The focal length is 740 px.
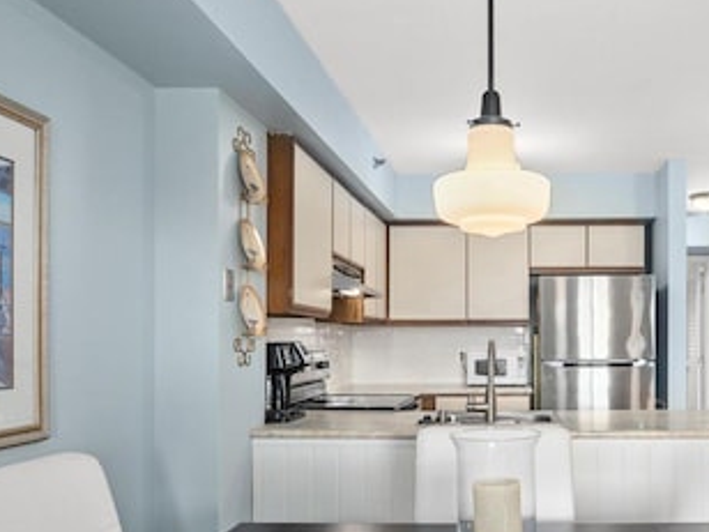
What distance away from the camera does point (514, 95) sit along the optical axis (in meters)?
3.56

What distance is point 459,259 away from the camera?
532 centimetres

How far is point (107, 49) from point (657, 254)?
3.63 metres

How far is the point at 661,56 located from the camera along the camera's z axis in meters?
3.00

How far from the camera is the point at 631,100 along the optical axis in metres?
3.52

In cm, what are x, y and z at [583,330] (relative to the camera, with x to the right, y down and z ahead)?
(150, 42, 470)

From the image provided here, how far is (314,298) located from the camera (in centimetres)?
356

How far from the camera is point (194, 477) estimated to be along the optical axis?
2.70 metres

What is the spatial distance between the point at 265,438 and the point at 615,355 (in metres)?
2.61

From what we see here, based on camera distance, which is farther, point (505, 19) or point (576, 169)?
point (576, 169)

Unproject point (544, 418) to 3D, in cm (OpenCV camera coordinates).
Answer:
(79, 63, 299)

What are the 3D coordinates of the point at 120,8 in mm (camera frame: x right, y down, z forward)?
(-582, -659, 2196)

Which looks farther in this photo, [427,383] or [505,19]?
[427,383]

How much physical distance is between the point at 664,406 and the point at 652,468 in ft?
6.96

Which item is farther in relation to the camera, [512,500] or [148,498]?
[148,498]

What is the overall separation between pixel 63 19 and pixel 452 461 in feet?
5.31

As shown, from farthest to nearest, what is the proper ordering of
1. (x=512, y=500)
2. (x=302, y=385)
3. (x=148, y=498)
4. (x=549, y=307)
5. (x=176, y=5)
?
(x=549, y=307)
(x=302, y=385)
(x=148, y=498)
(x=176, y=5)
(x=512, y=500)

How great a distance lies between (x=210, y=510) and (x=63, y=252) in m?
1.00

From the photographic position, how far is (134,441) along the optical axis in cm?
262

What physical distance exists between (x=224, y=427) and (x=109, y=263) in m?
0.68

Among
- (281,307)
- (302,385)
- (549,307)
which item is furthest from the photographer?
(549,307)

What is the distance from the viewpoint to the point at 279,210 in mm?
3295

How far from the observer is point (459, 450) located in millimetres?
1377
